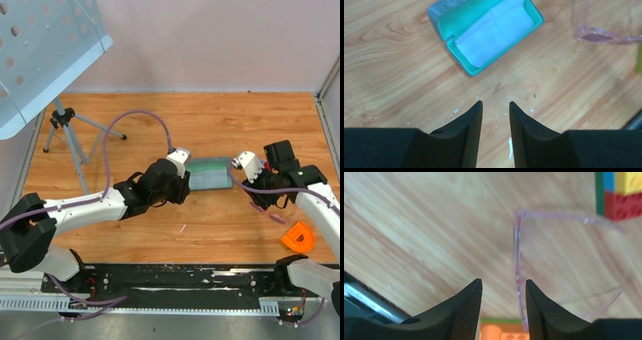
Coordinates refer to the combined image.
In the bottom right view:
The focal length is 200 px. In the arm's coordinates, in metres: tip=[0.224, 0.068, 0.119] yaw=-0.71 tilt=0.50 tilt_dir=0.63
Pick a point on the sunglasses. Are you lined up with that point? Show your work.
Sunglasses: at (518, 248)
Where the gripper would land: (495, 240)
Offset right in the image ≈ 0.028 m
Offset up in the image ≈ -0.011 m
Image right, in the arm's axes = (cos(yaw), sin(yaw)) = (cos(-0.71), sin(-0.71)) = (0.758, -0.652)
Image up, in the arm's axes = (-sin(yaw), cos(yaw)) = (0.652, 0.758)
Move = offset right × image right + offset up × image up = 0.028 × (0.758, -0.652) + (-0.011) × (0.652, 0.758) = (0.014, -0.027) m
Target = tip + move = (0.224, 0.068) + (0.014, -0.027) = (0.238, 0.041) m
Length of the move = √(0.014² + (-0.027)²) = 0.030 m
Lined up (within 0.02 m)? 0.030 ≥ 0.02, so no
